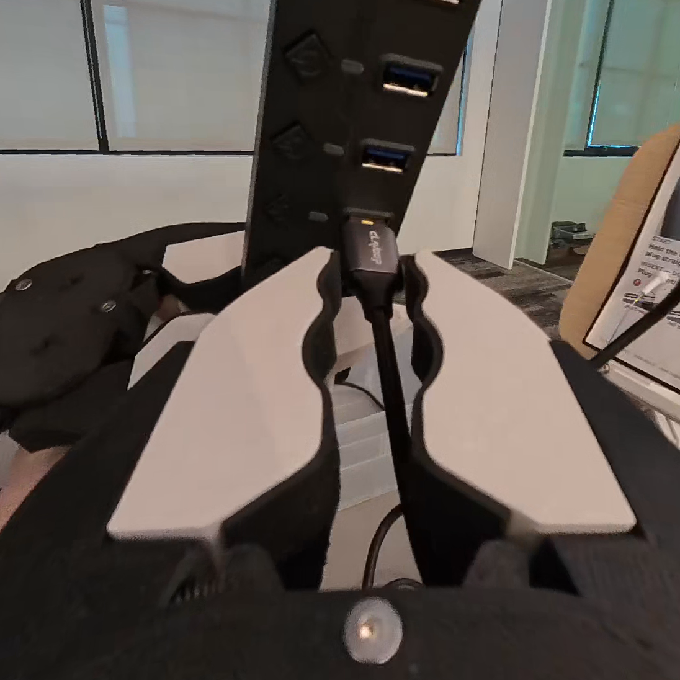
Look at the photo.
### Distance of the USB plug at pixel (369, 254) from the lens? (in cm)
approx. 13.5 cm

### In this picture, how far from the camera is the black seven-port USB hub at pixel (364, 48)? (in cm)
approx. 11.0 cm

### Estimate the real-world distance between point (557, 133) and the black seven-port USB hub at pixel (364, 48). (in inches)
approx. 147.8 in

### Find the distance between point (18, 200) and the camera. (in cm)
approx. 244.6 cm

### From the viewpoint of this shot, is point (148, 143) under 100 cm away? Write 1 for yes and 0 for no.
0

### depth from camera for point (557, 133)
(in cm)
approx. 324.3 cm

